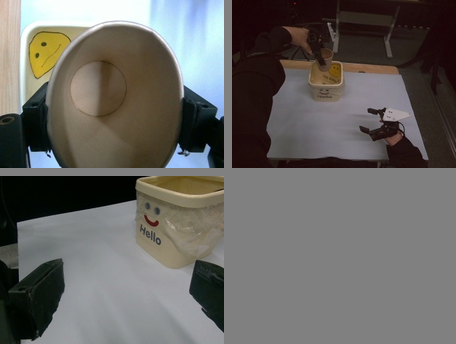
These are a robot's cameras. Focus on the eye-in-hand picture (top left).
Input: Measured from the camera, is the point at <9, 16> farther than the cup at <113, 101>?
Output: yes
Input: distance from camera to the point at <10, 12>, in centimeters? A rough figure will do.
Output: 33 centimeters
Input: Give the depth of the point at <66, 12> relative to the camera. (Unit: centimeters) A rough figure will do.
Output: 33 centimeters
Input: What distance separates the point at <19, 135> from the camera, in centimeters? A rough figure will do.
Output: 5 centimeters
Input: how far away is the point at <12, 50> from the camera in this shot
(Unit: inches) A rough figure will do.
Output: 13 inches
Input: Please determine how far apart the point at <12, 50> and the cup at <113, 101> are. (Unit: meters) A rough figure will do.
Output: 0.33 meters
